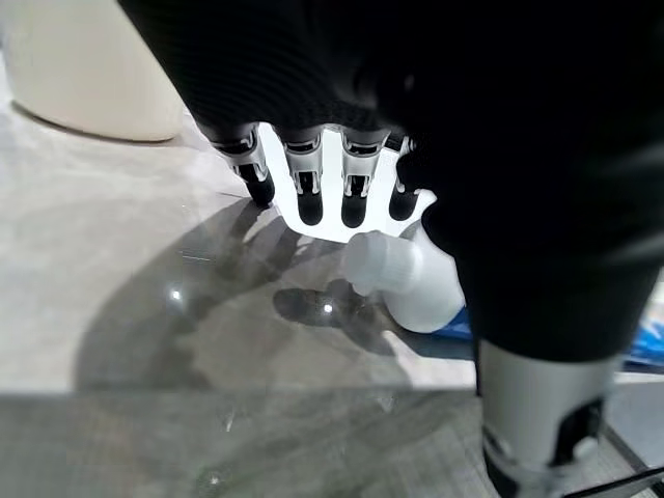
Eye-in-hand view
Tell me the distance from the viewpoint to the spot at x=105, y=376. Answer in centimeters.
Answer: 12.1
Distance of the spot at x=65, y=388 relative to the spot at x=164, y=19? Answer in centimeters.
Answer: 12.0
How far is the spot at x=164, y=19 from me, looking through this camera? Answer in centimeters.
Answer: 6.6
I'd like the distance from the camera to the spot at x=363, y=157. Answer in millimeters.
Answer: 147
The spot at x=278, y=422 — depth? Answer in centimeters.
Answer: 14.6
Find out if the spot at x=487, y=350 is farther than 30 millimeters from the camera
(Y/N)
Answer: Y
